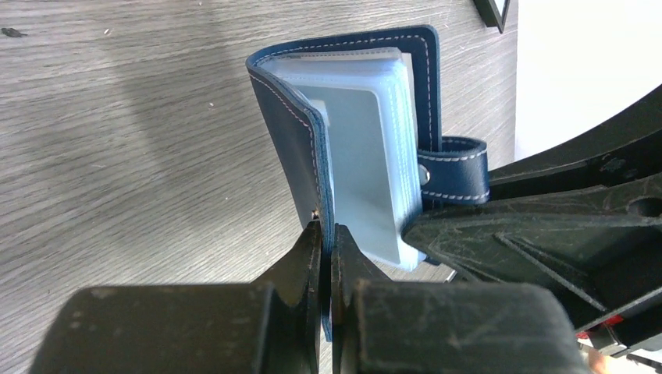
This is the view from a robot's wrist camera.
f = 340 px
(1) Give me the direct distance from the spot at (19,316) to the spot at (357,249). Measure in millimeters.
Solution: The distance separating the spot at (19,316) and the spot at (357,249) is roughly 138 mm.
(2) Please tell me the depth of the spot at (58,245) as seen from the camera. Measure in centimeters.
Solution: The z-distance from the camera to the spot at (58,245) is 13.8 cm.
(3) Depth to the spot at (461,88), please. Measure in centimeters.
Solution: The spot at (461,88) has a depth from the camera of 42.2 cm.
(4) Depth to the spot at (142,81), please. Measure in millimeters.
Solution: From the lens, the spot at (142,81) is about 154 mm away.
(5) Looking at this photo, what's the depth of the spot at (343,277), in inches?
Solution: Along the camera's viewing axis, the spot at (343,277) is 3.4 in out.
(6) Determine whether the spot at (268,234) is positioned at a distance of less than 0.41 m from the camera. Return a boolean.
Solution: true
